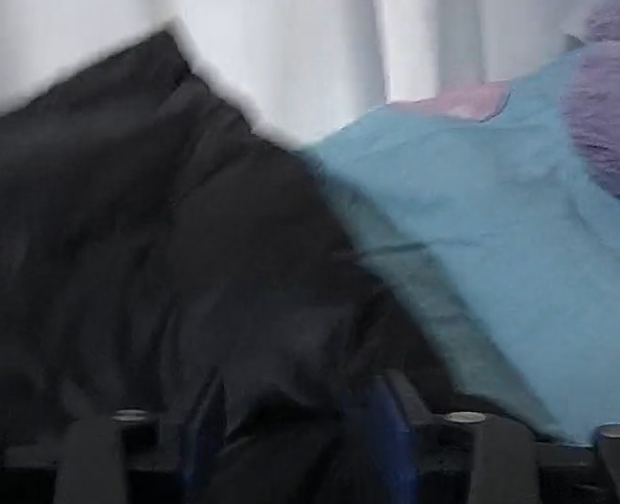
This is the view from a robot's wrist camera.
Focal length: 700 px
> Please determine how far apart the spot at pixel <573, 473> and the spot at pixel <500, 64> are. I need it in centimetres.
Approx. 58.8 centimetres
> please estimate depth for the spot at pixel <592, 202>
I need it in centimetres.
Approx. 37.6 centimetres
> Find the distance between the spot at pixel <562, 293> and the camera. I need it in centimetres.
Approx. 32.3 centimetres
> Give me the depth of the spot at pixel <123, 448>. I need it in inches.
Approx. 3.5 inches
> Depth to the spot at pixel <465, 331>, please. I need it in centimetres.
Approx. 31.5 centimetres
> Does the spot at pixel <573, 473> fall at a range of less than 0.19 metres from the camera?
Yes
